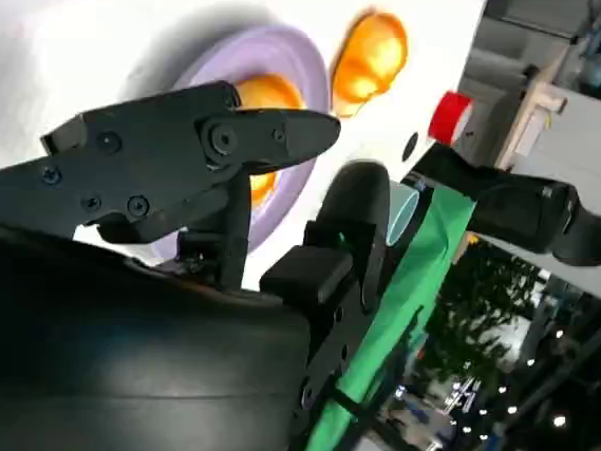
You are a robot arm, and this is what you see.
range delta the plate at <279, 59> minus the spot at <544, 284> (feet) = -13
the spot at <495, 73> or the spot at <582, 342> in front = spot at <495, 73>
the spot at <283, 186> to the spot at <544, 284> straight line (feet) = 16
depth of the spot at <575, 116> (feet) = 7
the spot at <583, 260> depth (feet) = 4
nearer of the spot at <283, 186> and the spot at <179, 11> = spot at <179, 11>
